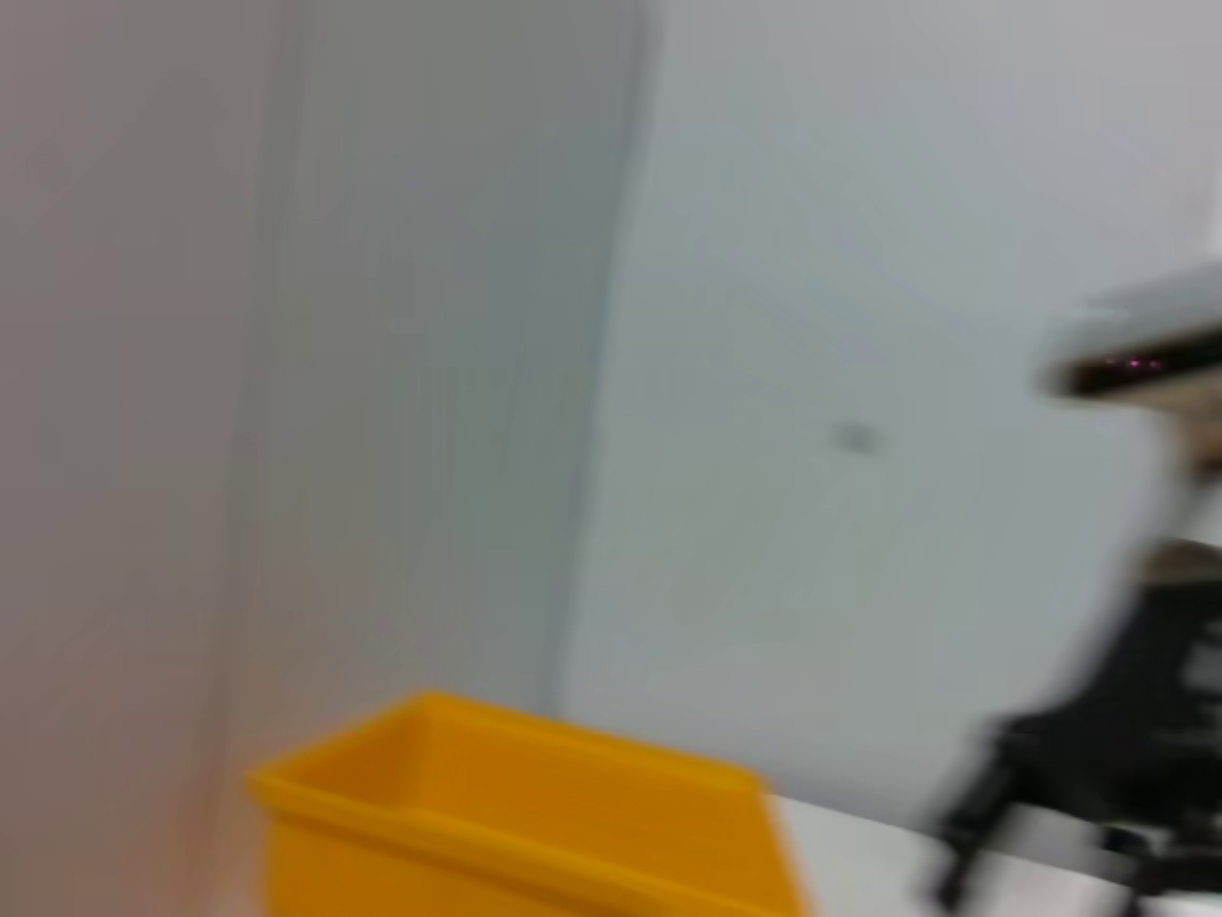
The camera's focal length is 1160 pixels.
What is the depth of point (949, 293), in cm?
79.3
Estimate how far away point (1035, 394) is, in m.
0.78
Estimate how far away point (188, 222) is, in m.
0.46
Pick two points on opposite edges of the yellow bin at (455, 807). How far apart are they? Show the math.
Actual span: about 22.0 cm
Opposite edges: (266, 806), (766, 806)
Apparent span = 766 - 266 = 500 px
